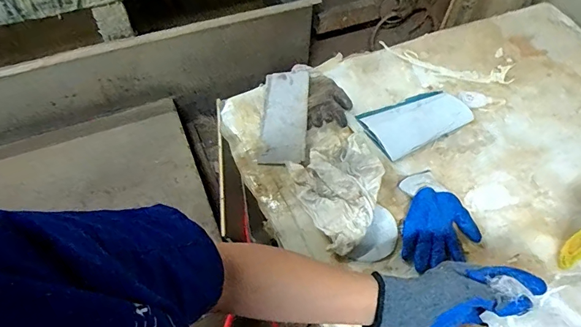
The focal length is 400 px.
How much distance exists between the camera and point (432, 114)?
0.883 m

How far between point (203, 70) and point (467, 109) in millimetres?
1200

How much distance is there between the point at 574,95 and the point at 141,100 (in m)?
1.526

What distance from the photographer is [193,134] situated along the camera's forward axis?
1919 mm

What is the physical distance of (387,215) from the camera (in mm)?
742

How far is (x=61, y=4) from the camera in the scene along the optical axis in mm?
1363

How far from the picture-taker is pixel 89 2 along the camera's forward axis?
1439 millimetres

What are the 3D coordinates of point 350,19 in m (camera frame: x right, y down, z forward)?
(0.319, -0.771, 2.156)

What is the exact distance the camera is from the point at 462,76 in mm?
976

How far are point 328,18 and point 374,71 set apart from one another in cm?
125.9

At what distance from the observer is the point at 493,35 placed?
1051mm

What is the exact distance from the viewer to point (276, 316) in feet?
1.427

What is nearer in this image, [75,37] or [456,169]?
[456,169]

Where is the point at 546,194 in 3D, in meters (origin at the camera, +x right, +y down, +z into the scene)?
(0.502, 0.061, 0.789)

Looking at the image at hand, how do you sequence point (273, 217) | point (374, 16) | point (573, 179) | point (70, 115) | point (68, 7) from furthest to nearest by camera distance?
point (374, 16)
point (70, 115)
point (68, 7)
point (573, 179)
point (273, 217)

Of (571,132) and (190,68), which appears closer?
(571,132)

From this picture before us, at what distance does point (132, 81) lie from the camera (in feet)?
5.324

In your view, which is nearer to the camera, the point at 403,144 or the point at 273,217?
the point at 273,217

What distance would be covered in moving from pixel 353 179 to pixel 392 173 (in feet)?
0.331

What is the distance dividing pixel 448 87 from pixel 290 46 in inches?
42.31

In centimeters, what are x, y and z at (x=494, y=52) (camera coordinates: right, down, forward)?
(51.5, -28.0, 101.9)

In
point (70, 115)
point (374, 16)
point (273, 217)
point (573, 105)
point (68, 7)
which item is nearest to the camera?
point (273, 217)

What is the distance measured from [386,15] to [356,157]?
170.9 centimetres
